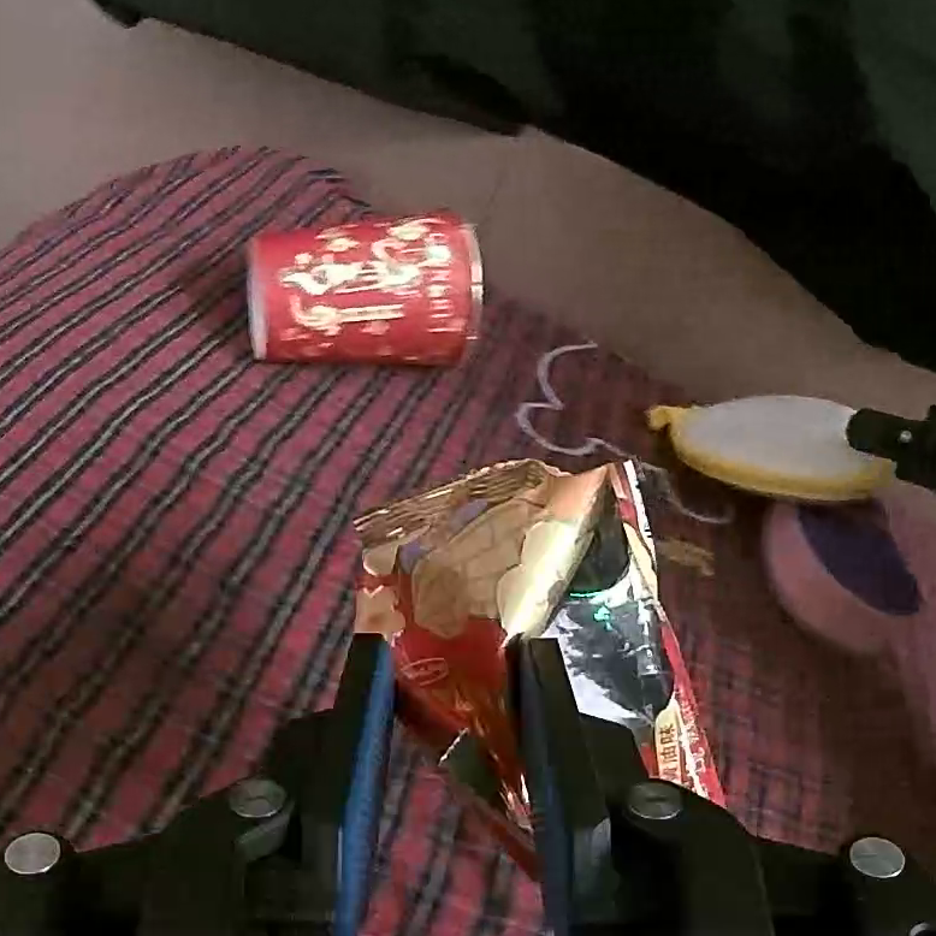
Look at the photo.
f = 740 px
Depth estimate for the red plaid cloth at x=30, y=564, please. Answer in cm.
About 18.7 cm.
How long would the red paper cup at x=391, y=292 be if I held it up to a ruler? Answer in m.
I'd say 0.088 m.
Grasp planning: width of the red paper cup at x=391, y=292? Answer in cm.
My estimate is 5.6 cm.
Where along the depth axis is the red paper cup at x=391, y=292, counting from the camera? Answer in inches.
The red paper cup at x=391, y=292 sits about 10.7 in away.
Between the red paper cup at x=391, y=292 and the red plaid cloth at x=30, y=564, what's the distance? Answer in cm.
16.0 cm
